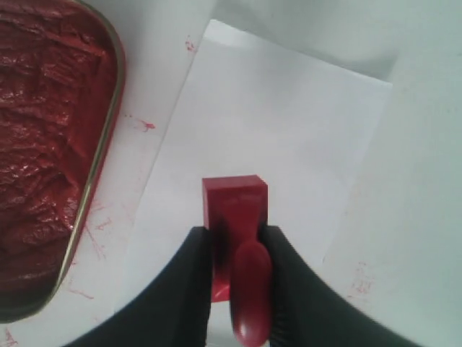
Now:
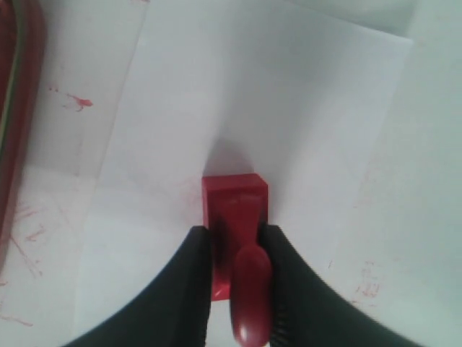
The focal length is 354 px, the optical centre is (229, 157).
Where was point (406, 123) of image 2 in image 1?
[391, 150]
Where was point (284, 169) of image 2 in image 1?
[294, 182]
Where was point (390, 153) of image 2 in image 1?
[378, 173]
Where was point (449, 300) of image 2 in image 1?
[431, 300]
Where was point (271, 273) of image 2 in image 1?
on the gripper
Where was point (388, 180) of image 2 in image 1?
[377, 195]
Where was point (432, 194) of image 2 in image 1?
[413, 207]
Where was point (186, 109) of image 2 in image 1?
[221, 133]
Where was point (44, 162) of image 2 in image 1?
[115, 169]
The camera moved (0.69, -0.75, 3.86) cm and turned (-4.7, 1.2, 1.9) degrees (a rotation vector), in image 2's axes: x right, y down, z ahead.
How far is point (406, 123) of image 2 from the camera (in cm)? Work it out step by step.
Match in image 1: (391, 150)
Lens distortion: small
With the camera's turn undone = (391, 150) rotated by (4.7, -1.2, -1.9) degrees = (382, 116)
Disparity in x = 382 - 406 = -24 px
Pixels from centre = 382 - 229 = 153 px
Depth = (focal length * move right - pixels from centre * move ahead) / disparity = (354 * 0.69 - 153 * 3.86) / (-24) = (244.26 - 590.58) / (-24) = -346.32 / (-24) = 14.4 cm
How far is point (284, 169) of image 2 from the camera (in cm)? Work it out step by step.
Match in image 1: (294, 182)
Lens distortion: small
With the camera's turn undone = (294, 182) rotated by (4.7, -1.2, -1.9) degrees = (287, 151)
Disparity in y = 151 - 169 = -18 px
Pixels from centre = 151 - 157 = -6 px
Depth = (focal length * move down - pixels from centre * move ahead) / disparity = (354 * (-0.75) - (-6) * 3.86) / (-18) = (-265.5 - (-23.16)) / (-18) = -242.34 / (-18) = 13.5 cm
